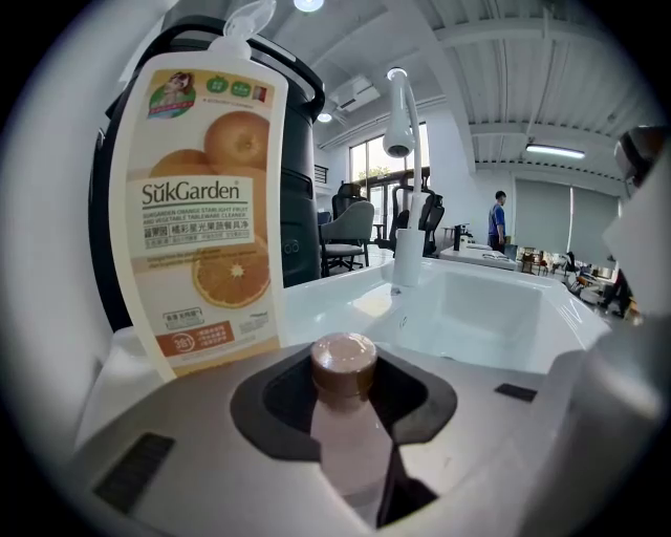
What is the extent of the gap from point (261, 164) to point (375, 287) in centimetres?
27.1

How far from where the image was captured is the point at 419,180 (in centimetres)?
27.8

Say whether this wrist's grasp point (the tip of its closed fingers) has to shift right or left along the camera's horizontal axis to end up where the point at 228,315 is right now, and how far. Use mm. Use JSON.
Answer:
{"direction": "left", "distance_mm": 68}

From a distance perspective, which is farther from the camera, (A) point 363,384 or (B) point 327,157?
(B) point 327,157

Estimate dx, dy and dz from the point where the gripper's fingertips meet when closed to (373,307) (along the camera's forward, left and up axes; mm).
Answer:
(118, -46, -8)

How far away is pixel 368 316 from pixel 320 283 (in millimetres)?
86

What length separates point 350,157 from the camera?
207.48 inches

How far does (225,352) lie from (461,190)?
16.043 feet

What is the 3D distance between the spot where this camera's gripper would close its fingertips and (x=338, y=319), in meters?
0.091

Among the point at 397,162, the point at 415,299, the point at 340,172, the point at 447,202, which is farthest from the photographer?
the point at 340,172

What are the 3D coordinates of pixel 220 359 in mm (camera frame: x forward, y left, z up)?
(73, 69, -55)

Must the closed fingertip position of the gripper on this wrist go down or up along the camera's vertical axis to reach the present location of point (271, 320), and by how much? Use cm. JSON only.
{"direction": "up", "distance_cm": 1.9}

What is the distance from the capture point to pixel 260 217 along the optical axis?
78 mm

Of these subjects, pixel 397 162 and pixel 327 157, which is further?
pixel 327 157

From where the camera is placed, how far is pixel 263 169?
0.073 m

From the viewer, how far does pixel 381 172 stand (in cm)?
473.3

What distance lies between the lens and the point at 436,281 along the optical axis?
0.392 meters

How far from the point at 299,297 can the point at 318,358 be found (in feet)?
0.473

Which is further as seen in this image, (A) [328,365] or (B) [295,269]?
(B) [295,269]

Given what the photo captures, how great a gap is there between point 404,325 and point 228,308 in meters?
0.252

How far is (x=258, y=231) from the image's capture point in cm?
7.9

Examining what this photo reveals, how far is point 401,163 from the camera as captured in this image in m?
4.227

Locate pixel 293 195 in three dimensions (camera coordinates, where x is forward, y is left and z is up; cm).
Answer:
(35.7, 10.7, 17.3)

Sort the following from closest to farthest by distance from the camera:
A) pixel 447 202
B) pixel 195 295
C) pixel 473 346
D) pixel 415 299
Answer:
pixel 195 295 < pixel 415 299 < pixel 473 346 < pixel 447 202

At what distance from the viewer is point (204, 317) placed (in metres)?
0.066

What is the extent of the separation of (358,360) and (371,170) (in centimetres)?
604.0

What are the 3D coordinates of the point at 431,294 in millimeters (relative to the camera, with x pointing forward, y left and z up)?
(359, -235, -68)
